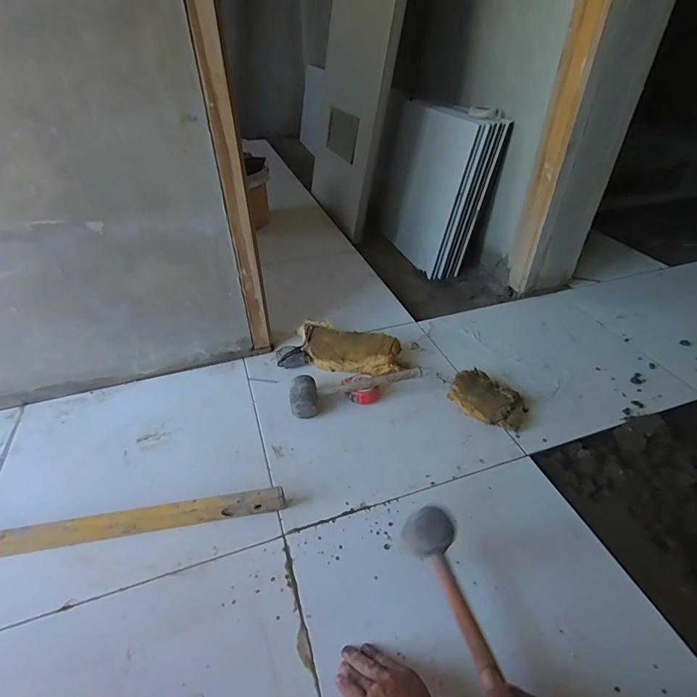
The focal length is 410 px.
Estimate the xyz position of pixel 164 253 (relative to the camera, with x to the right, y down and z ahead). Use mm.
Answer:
(-384, -198, 847)

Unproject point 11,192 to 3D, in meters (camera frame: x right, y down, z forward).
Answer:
(-0.586, -0.271, 0.707)

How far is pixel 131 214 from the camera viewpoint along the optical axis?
0.788 metres

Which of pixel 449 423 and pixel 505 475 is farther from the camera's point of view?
pixel 449 423

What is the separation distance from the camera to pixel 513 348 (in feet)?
3.537

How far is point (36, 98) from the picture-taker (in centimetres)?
65.1

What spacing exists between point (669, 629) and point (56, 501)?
3.289ft

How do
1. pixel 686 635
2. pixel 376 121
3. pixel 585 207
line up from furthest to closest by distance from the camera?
pixel 376 121 > pixel 585 207 > pixel 686 635

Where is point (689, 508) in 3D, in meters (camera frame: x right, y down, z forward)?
(0.617, 0.289, 0.736)

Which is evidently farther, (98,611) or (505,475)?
(505,475)

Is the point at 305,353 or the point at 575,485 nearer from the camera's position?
the point at 575,485

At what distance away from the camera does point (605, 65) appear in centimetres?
98.7

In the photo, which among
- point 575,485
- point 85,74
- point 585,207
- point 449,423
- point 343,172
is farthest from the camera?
point 343,172

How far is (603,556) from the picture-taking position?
0.653 meters

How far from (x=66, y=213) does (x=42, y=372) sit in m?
0.385

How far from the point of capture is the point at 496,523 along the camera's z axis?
0.705m

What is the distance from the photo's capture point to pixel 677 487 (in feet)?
2.492

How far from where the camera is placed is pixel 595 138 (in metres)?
1.060

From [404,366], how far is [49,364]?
0.824m

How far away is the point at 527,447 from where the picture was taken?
84.8cm

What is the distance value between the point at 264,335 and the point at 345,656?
27.91 inches

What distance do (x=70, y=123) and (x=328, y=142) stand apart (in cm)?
138.7

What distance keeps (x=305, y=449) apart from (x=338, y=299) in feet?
1.949
